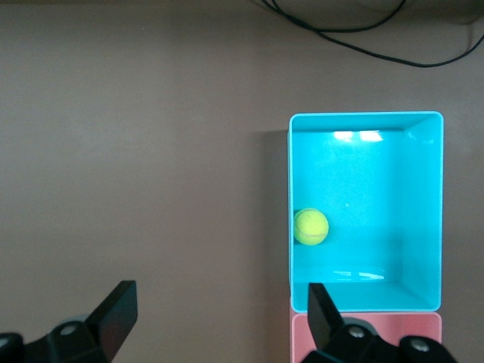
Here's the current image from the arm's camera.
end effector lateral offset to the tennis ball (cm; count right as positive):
12.7
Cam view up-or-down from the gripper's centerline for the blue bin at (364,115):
up
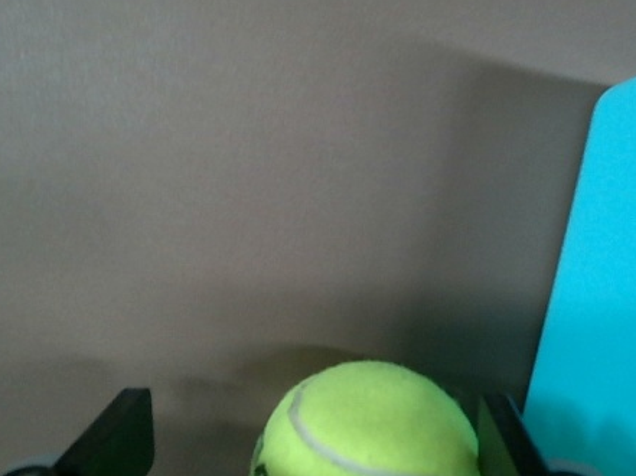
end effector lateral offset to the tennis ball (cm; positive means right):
1.4
